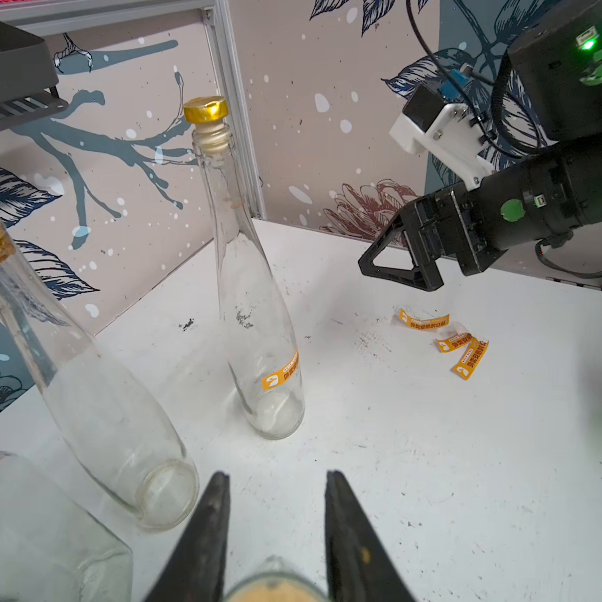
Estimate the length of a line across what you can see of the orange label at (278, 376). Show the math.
Physical span ≈ 4.5 cm
Endpoints: (263, 389), (298, 360)
Apparent span = sqrt((298 - 263)^2 + (389 - 360)^2) = 45 px
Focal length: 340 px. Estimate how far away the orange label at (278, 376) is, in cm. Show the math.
Depth = focal length * physical span / apparent span = 340 * 4.5 / 45 = 34.0 cm
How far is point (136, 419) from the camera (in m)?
0.26
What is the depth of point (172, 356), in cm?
53.3
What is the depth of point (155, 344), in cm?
55.9
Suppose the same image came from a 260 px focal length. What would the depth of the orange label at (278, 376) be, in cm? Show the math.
Depth = focal length * physical span / apparent span = 260 * 4.5 / 45 = 26.0 cm
